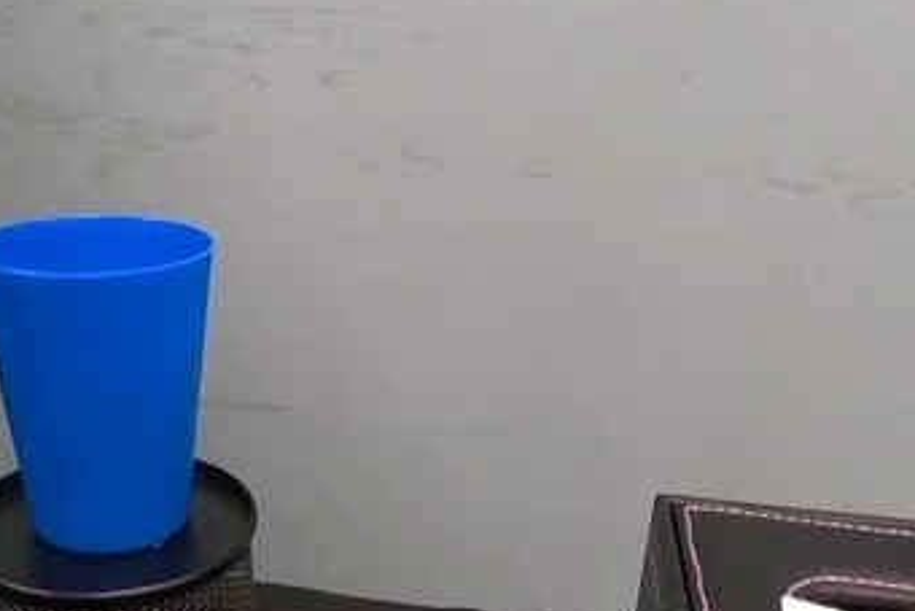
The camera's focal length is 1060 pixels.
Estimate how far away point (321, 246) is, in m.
0.700
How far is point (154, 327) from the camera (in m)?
0.261
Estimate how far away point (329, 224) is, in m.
0.694
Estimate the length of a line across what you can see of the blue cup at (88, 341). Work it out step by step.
True span ≈ 9.4 cm
Edges: (88, 216), (88, 553)
Span in pixels = 553 - 216 = 337 px
